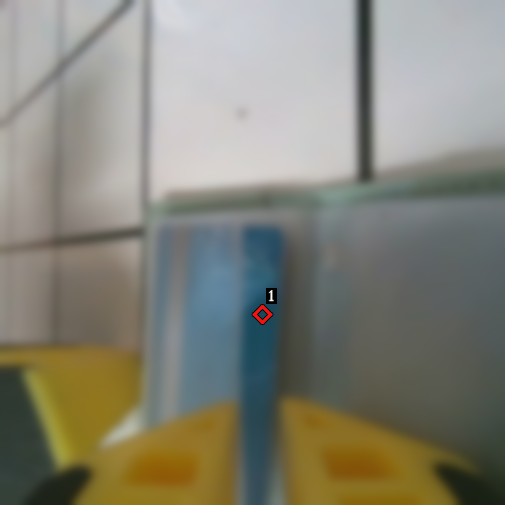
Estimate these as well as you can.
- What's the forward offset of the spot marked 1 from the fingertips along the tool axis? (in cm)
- 2.1 cm
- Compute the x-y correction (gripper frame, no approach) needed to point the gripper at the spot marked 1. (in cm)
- right 0.1 cm, then up 1.4 cm
